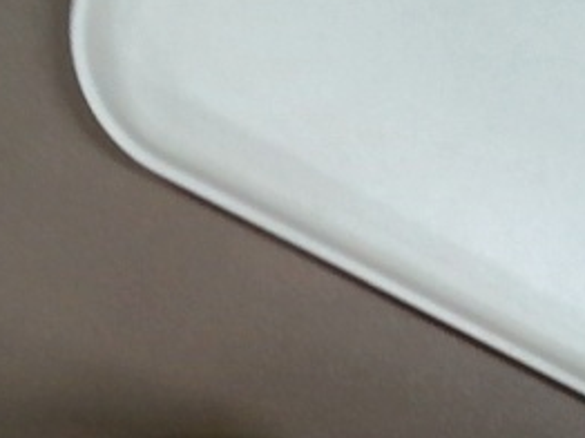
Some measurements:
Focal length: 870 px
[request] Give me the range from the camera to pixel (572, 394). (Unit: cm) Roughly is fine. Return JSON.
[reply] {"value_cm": 23}
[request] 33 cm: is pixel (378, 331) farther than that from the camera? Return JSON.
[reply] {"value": false}
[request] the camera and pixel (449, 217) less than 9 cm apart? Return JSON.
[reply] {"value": false}
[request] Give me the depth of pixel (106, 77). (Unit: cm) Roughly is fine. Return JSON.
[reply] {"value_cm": 20}
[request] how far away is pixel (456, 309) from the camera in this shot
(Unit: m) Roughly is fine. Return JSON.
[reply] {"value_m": 0.22}
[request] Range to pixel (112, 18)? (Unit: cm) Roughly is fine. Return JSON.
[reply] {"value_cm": 20}
